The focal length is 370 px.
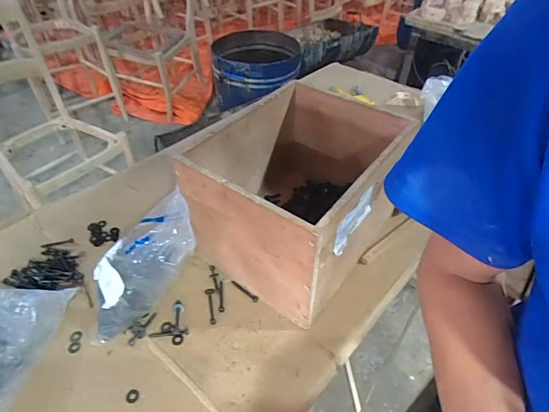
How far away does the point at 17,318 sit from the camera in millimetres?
562

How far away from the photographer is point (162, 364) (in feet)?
1.86

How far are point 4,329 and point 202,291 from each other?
29.1 cm

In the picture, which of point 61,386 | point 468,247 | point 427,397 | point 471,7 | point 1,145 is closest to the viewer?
point 468,247

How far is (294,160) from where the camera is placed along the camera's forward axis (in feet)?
2.79

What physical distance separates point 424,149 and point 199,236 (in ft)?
1.61

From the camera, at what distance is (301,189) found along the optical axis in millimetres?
842

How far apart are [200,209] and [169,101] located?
7.510 ft

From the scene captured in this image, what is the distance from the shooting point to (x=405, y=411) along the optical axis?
1.28m

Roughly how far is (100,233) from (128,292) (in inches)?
10.00

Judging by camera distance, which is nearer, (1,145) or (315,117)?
(315,117)

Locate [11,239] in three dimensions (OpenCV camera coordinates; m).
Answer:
(-0.537, 0.068, 0.760)

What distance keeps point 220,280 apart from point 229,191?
0.24m

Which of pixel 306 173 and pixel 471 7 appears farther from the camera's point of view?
pixel 471 7

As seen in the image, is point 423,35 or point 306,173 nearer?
point 306,173

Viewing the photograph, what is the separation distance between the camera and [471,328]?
0.30m

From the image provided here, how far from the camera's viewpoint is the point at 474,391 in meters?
0.27

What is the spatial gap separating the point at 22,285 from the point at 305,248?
53.7 centimetres

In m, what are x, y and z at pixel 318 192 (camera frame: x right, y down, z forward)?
(0.098, -0.031, 0.820)

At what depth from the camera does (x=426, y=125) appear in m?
0.24

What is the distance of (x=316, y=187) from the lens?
0.84 meters

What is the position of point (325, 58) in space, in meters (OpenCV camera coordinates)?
(0.378, -1.096, 2.752)

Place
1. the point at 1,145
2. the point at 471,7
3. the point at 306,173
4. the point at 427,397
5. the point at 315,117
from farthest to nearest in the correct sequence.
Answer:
1. the point at 1,145
2. the point at 471,7
3. the point at 427,397
4. the point at 306,173
5. the point at 315,117
